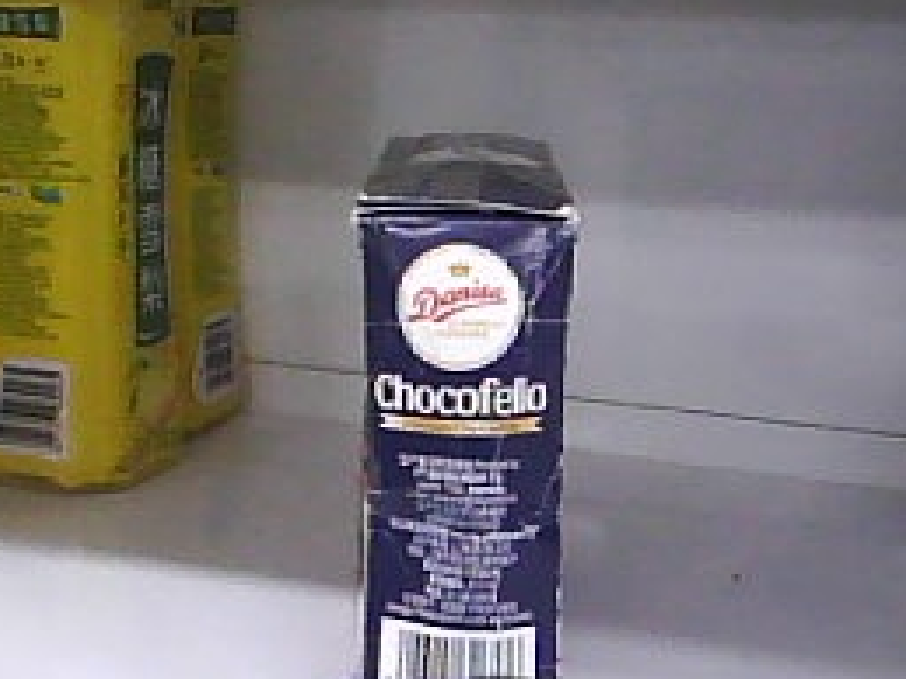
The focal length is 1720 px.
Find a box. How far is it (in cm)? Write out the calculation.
Location: (466, 222)
Endpoints: (365, 463), (561, 463)
Span in pixels = 561 - 365 = 196 px
Real span ~ 3.8 cm
Depth = focal length * real span / span in pixels = 1720 * 3.8 / 196 = 33.3 cm
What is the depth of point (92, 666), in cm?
41.4
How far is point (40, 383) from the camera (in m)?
0.540
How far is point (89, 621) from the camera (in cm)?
44.1
